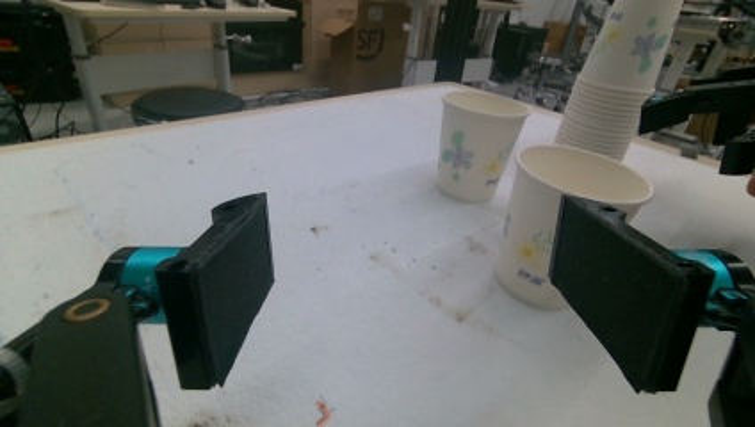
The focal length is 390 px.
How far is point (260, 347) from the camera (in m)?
0.189
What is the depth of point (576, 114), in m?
0.398
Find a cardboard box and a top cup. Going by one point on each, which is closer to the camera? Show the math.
Cardboard box: at (365, 31), depth ≈ 249.0 cm
Top cup: at (625, 59), depth ≈ 35.5 cm
Compare the depths: 35.5 < 249.0
Answer: top cup
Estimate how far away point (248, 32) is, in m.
2.459
